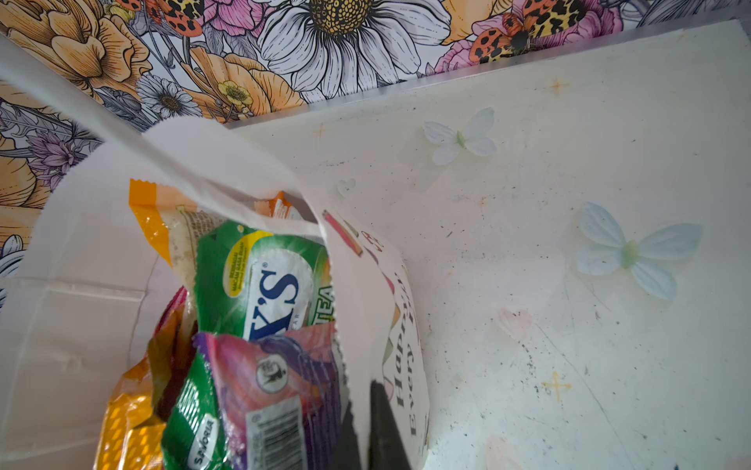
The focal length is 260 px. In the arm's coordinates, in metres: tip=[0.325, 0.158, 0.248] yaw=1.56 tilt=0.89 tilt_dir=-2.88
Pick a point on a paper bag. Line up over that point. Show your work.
Paper bag: pixel (87, 282)
Spot straight below the gripper: (430, 371)
Gap right in the image: about -0.175 m
Gap up in the image: about 0.054 m
Image right, in the arm's axes = (cos(yaw), sin(yaw)) = (cos(1.56), sin(1.56)) = (0.011, 1.000)
Image up, in the arm's axes = (-sin(yaw), cos(yaw)) = (-1.000, 0.011)
Move = gap right * image right + gap up * image up = -0.175 * (0.011, 1.000) + 0.054 * (-1.000, 0.011) = (-0.056, -0.174) m
Target = tip + move = (0.325, 0.158) + (-0.056, -0.174) = (0.269, -0.016) m
Length of the move = sqrt((-0.056)^2 + (-0.174)^2) = 0.183 m
Lined up already (within 0.02 m)? 0.183 >= 0.02, so no
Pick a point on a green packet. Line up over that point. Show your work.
Green packet: pixel (264, 292)
Spot straight below the gripper: (430, 371)
Gap right in the image: about -0.057 m
Gap up in the image: about 0.042 m
Image right, in the arm's axes = (cos(yaw), sin(yaw)) = (cos(1.56), sin(1.56)) = (0.011, 1.000)
Image up, in the arm's axes = (-sin(yaw), cos(yaw)) = (-1.000, 0.011)
Move = gap right * image right + gap up * image up = -0.057 * (0.011, 1.000) + 0.042 * (-1.000, 0.011) = (-0.043, -0.057) m
Target = tip + move = (0.325, 0.158) + (-0.043, -0.057) = (0.282, 0.101) m
Length of the move = sqrt((-0.043)^2 + (-0.057)^2) = 0.071 m
Lined up already (within 0.02 m)? 0.071 >= 0.02, so no
